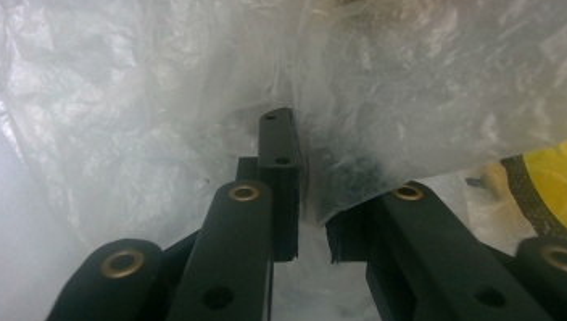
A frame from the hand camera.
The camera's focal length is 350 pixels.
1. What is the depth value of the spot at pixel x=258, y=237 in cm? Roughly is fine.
6
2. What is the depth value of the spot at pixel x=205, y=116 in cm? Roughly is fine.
12
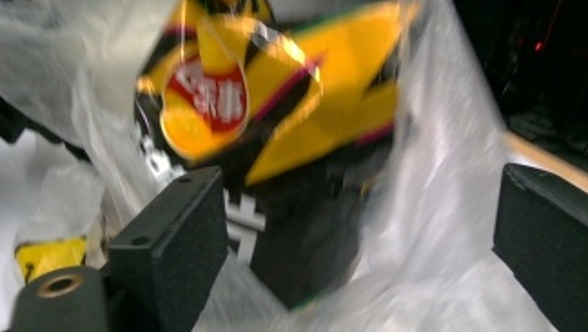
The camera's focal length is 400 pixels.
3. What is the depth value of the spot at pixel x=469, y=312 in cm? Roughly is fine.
24
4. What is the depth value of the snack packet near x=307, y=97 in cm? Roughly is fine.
13
